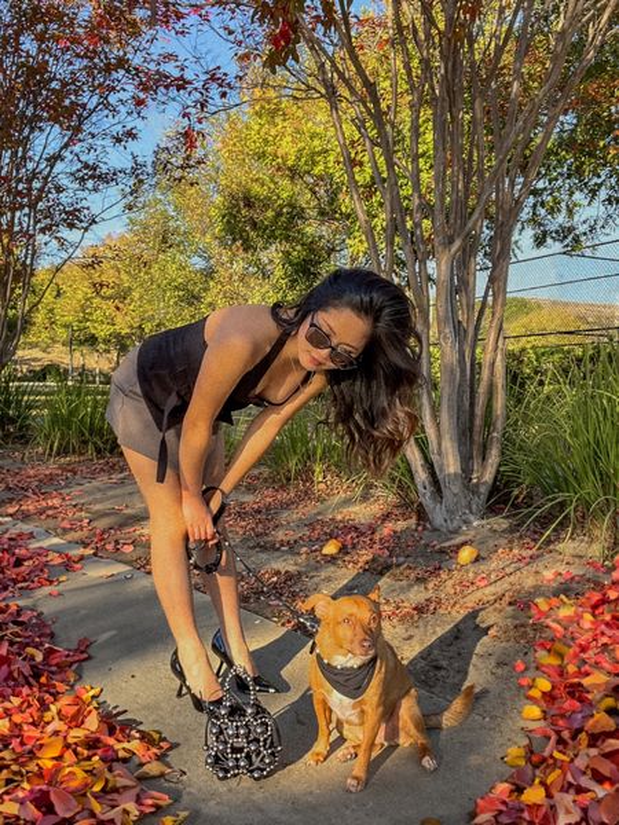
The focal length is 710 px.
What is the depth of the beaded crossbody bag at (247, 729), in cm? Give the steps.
Edges: (233, 665), (232, 778)
True span ≈ 35.5 cm
Span in the image = √((233 - 232)² + (778 - 665)²) = 113 px
Depth = focal length · true span / span in the image = 710 · 35.5 / 113 = 223.1 cm
